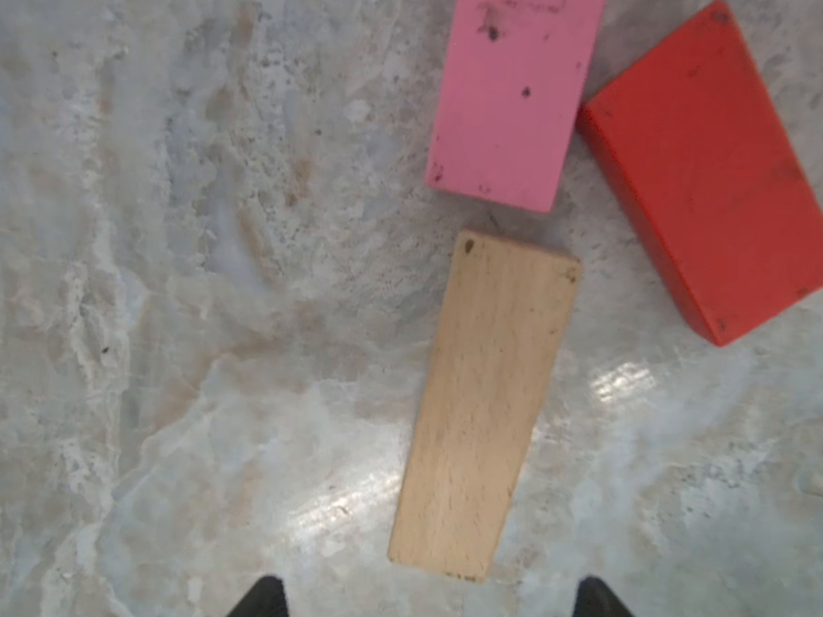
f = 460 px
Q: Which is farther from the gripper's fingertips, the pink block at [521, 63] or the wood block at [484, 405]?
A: pink block
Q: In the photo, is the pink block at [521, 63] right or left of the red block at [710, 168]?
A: left
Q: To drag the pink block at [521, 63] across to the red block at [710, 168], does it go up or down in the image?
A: down
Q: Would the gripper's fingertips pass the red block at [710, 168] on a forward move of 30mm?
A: no
